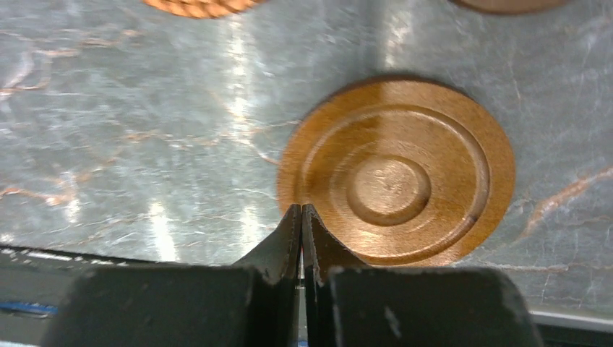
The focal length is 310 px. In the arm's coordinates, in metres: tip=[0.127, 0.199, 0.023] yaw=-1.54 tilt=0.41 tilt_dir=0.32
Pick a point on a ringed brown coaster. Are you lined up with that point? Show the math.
Ringed brown coaster: at (399, 163)
Where the gripper would land: (305, 197)
Gap right in the image ≈ 0.044 m
Gap up in the image ≈ 0.021 m
Image right, in the arm's axes = (cos(yaw), sin(yaw)) = (cos(-1.54), sin(-1.54)) = (0.031, -1.000)
Image up, in the arm's axes = (-sin(yaw), cos(yaw)) = (1.000, 0.031)
Move = gap right × image right + gap up × image up = 0.044 × (0.031, -1.000) + 0.021 × (1.000, 0.031) = (0.022, -0.043) m
New position = tip + move = (0.127, 0.199) + (0.022, -0.043) = (0.149, 0.156) m
Length of the move = √(0.022² + (-0.043)²) = 0.048 m
Lined up (within 0.02 m)? 0.048 ≥ 0.02, so no
